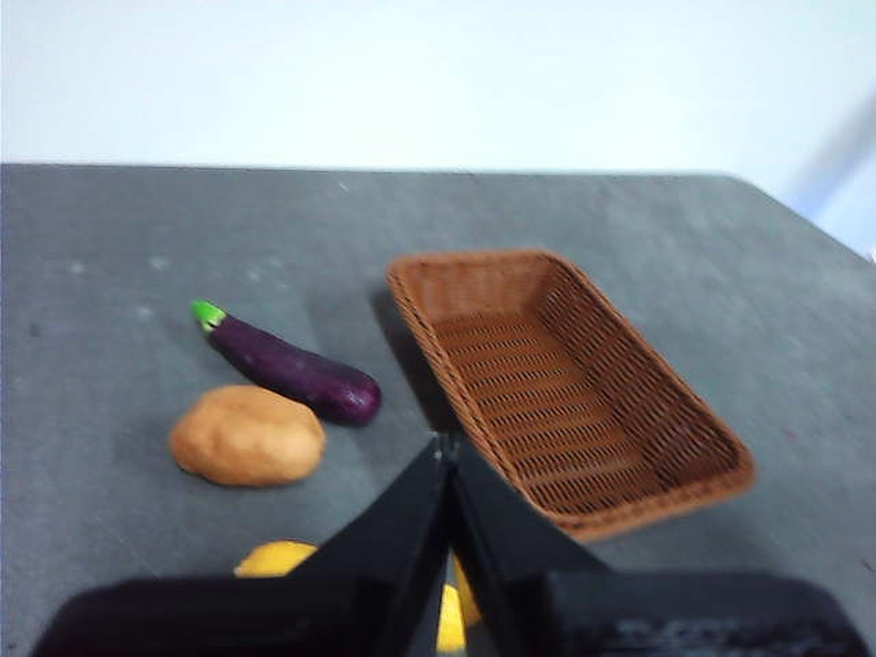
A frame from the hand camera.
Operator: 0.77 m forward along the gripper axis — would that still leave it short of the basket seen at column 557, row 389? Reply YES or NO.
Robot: NO
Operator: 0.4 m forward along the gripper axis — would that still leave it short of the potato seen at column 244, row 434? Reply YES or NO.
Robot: NO
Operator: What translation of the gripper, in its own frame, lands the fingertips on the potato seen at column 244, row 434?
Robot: 122 mm left / 117 mm down / 212 mm forward
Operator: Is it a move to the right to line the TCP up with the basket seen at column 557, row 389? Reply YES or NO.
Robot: YES
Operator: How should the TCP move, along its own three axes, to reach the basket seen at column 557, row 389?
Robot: 95 mm right / 166 mm down / 372 mm forward
